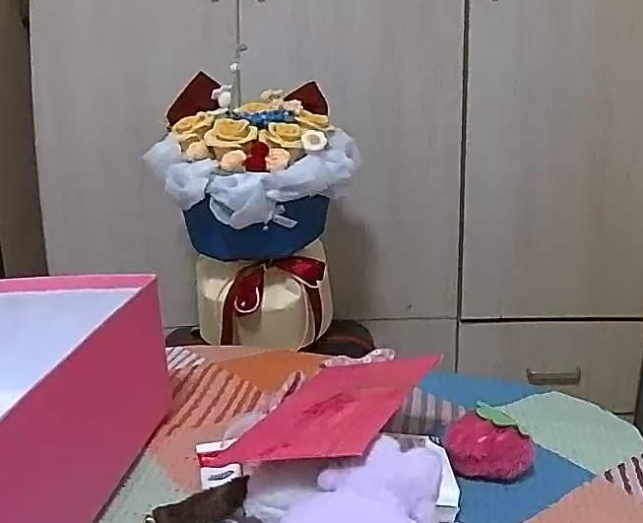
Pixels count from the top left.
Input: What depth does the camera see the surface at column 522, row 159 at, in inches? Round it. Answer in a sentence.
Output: The distance from the camera to the surface at column 522, row 159 is 45 inches.
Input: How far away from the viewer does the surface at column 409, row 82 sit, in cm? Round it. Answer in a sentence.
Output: Looking through the camera, the surface at column 409, row 82 is about 112 centimetres away.
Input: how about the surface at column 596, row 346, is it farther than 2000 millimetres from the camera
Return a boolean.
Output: False
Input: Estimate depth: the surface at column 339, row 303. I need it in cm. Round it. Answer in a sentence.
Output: The range from the camera to the surface at column 339, row 303 is 121 centimetres.
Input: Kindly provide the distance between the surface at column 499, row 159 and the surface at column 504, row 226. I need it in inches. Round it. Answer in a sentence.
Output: A string stretched from the surface at column 499, row 159 to the surface at column 504, row 226 would measure 4 inches.
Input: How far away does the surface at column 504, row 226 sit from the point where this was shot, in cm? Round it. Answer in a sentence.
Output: Seen from the camera, the surface at column 504, row 226 lies at a depth of 117 centimetres.
